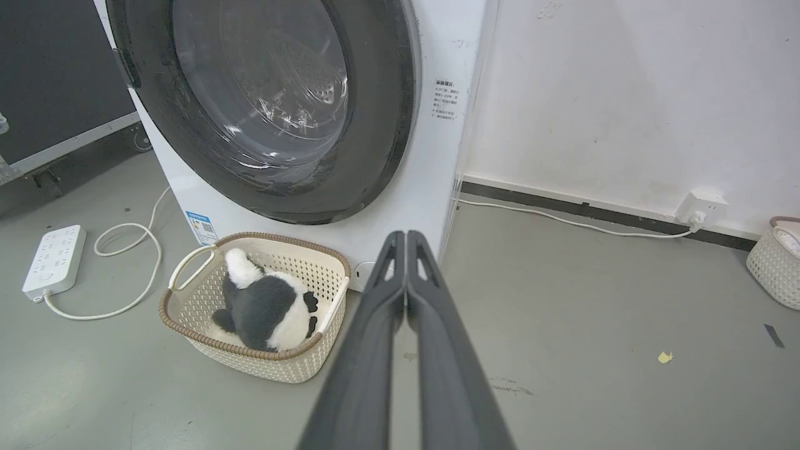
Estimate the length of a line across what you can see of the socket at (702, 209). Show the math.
Actual size ≈ 11.4 cm
Opposite edges: (682, 203), (723, 215)
Size in the image = √((723 − 682)² + (215 − 203)²) = 43 px
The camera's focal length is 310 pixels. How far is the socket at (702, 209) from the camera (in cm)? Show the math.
Depth = focal length × actual size ÷ size in the image = 310 × 11.4 ÷ 43 = 82.2 cm
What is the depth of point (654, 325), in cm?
71.0
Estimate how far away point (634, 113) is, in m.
0.783
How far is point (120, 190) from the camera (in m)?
1.001
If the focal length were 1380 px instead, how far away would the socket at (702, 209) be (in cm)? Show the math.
Depth = focal length × actual size ÷ size in the image = 1380 × 11.4 ÷ 43 = 365.9 cm
